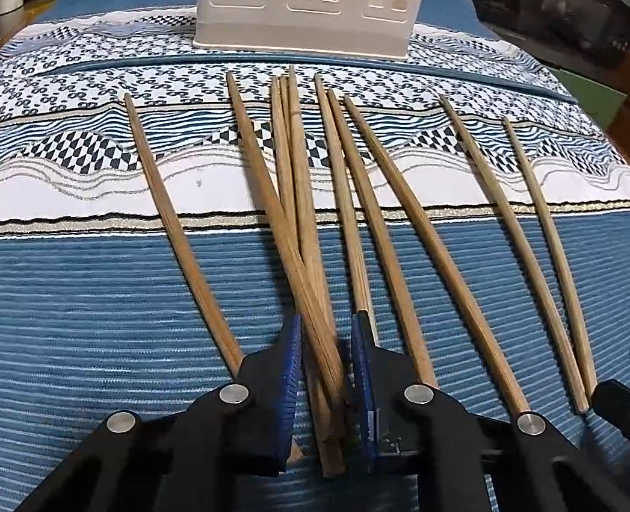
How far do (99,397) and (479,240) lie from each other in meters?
0.189

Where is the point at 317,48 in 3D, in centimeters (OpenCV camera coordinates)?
(0.1, -17.0, 27.2)

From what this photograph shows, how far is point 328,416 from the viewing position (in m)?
0.116

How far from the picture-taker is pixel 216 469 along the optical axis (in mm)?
57

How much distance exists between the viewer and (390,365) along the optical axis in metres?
0.091

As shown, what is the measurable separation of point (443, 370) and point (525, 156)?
184 millimetres

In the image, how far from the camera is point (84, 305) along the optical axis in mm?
129

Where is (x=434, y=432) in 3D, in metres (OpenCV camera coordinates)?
(0.023, 0.035, 0.065)

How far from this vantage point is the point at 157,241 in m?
0.152

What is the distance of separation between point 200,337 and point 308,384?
0.143ft

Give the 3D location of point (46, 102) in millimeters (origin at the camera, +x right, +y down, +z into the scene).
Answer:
(-194, -105, 196)

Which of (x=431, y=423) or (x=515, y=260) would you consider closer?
(x=431, y=423)

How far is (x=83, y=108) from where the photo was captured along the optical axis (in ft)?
0.652

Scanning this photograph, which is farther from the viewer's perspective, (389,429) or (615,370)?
(615,370)

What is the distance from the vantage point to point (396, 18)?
26.2 centimetres

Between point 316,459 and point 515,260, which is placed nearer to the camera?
point 316,459

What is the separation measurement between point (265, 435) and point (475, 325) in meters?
0.110

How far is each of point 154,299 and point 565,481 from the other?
143 millimetres

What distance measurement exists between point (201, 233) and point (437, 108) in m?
0.202

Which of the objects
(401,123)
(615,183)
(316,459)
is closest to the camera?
(316,459)

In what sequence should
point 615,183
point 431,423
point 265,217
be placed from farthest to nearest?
point 615,183 > point 265,217 > point 431,423

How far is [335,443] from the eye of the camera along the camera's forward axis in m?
0.111

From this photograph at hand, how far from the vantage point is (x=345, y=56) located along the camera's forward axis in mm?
280
